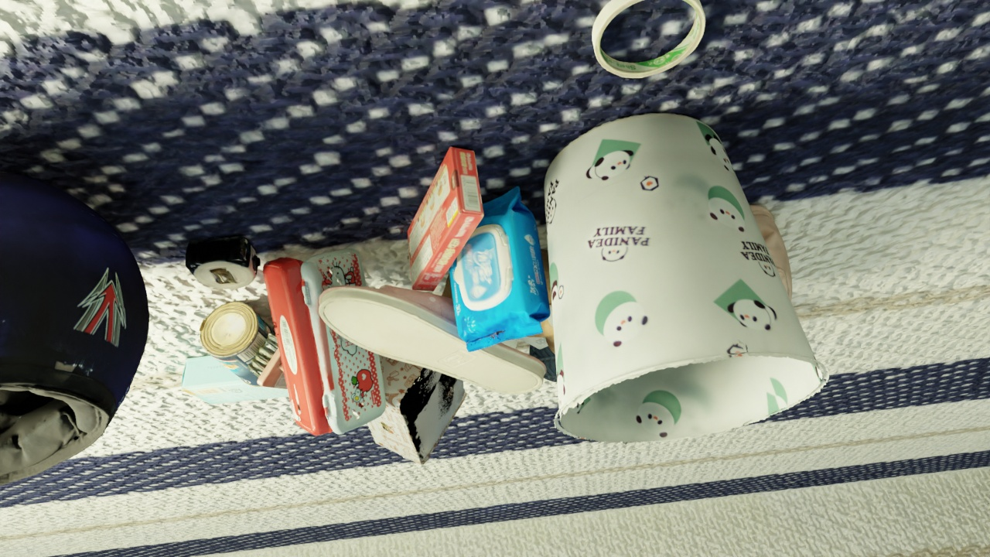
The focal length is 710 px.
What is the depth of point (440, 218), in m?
0.692
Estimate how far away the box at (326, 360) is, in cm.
80.4
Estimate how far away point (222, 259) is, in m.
0.753
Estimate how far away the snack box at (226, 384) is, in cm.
102.0
